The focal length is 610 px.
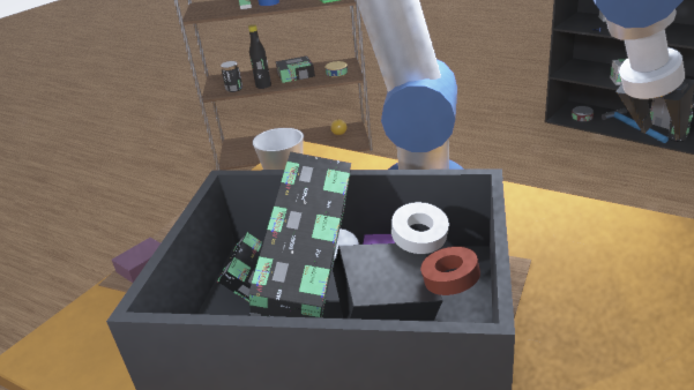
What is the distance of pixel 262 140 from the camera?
1062 millimetres

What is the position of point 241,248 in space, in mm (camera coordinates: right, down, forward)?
(-135, 69, 802)

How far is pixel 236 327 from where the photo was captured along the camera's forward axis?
0.602 metres

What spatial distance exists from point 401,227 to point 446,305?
0.392ft

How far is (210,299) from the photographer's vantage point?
0.820 metres

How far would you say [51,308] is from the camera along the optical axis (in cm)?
185.7

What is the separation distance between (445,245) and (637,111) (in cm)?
33.5

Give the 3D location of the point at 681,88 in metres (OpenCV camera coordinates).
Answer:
(0.438, -0.140, 0.781)

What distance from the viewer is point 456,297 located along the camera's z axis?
0.770 meters

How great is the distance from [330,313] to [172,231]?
21.7cm

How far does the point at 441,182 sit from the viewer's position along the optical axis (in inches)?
31.78

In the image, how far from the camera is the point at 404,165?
0.933m

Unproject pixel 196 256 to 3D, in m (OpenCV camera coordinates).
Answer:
(-0.191, 0.079, 0.797)

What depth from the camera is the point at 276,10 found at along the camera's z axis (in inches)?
85.66

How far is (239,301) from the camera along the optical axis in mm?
810
